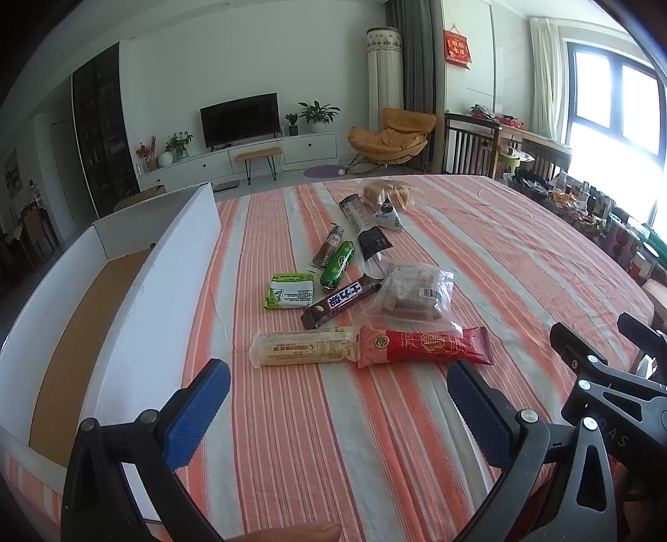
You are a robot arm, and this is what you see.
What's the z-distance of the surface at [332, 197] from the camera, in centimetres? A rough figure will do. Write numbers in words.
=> fifty-six centimetres
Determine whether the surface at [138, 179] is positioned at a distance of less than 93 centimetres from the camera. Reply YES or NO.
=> NO
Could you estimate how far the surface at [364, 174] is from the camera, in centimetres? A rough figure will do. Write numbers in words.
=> two hundred thirty centimetres
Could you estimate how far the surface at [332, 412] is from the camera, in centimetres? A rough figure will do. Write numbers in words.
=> twenty centimetres
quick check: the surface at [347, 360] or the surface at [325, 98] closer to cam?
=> the surface at [347, 360]
